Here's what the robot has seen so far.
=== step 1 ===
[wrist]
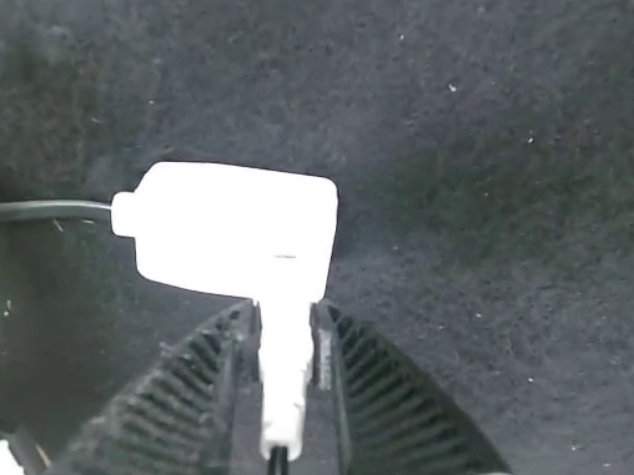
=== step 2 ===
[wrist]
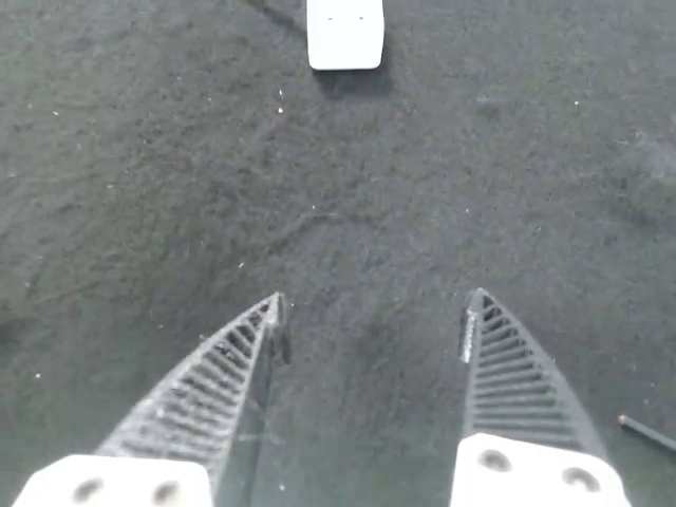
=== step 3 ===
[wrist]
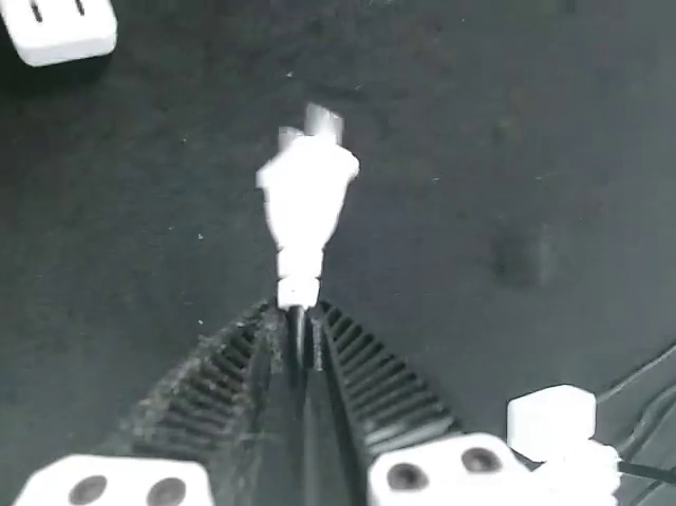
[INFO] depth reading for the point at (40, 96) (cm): 16.1
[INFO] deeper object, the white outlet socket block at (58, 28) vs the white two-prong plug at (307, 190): white outlet socket block
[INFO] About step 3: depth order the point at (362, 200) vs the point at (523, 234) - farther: point at (523, 234)
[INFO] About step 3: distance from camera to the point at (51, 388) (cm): 16.9
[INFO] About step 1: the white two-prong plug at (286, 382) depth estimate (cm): 11.9
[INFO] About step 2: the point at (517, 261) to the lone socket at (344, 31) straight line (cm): 11.0
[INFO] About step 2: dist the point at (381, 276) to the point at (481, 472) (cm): 10.2
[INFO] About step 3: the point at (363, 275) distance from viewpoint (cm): 22.2
